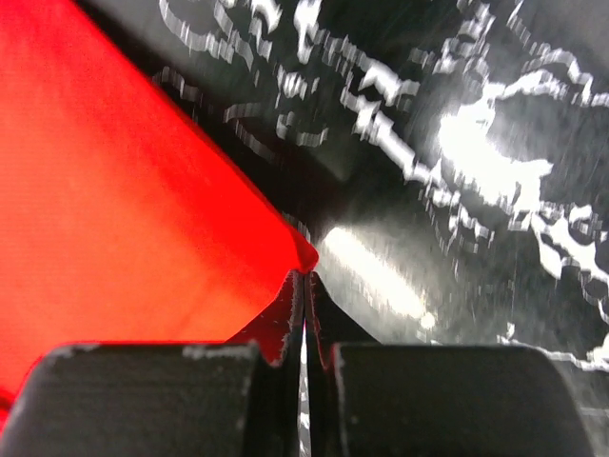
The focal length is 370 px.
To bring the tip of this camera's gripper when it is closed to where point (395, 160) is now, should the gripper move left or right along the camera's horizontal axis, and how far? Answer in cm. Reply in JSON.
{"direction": "right", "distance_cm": 3.9}

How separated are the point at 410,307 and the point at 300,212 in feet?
0.238

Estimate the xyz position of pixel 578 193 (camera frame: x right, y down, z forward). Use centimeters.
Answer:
(10.8, -1.6, 14.8)

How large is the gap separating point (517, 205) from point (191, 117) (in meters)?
0.149

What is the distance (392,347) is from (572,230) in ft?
0.518

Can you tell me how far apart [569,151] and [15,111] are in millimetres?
255

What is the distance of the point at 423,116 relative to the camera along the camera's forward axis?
150 millimetres

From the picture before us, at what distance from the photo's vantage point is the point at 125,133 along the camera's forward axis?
0.178 meters

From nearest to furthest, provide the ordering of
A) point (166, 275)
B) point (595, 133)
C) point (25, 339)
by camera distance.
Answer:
point (595, 133), point (166, 275), point (25, 339)

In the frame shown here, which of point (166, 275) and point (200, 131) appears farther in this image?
point (166, 275)

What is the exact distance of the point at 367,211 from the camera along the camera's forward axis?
0.171 metres

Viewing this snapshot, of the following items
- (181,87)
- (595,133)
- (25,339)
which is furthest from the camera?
(25,339)

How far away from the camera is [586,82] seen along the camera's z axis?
0.437ft

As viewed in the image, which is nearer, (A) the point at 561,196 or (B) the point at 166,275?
(A) the point at 561,196

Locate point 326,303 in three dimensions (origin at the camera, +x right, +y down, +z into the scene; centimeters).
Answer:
(0.5, 2.0, 10.8)

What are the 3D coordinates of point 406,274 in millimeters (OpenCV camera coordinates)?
(47, 20, 179)

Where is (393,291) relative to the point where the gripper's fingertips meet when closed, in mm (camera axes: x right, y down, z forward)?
(44, 10, 35)

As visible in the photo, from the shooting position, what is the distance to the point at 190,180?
7.02 inches

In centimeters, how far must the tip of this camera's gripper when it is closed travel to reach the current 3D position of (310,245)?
3.7

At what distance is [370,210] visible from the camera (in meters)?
0.171

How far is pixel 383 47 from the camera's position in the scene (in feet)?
0.472

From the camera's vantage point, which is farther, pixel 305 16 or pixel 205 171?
pixel 205 171

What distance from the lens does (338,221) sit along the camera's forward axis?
0.579ft

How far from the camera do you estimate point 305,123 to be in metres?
0.162

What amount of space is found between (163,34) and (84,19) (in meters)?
0.038

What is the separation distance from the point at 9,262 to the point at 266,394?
25.9 centimetres

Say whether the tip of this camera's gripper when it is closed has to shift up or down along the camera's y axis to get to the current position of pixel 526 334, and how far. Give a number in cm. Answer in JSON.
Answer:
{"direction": "down", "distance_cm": 3.0}
